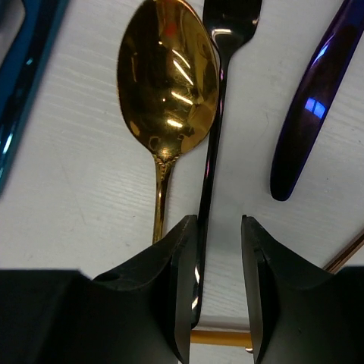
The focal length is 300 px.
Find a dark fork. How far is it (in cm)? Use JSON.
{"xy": [214, 130], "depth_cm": 13.9}
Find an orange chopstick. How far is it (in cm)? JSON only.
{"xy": [219, 336], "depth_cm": 17.2}
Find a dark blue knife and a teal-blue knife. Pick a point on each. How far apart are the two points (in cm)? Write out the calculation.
Dark blue knife: pixel (319, 106), depth ≈ 13.2 cm
Teal-blue knife: pixel (8, 99), depth ≈ 13.3 cm
Gap across the image ≈ 14.0 cm
Depth gap = 13.3 − 13.2 = 0.1 cm
Total distance = √(gap across the image² + depth gap²) = √(14.0² + 0.1²) = 14.0 cm
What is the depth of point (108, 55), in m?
0.130
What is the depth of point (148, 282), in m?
0.063
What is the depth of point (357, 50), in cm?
12.8
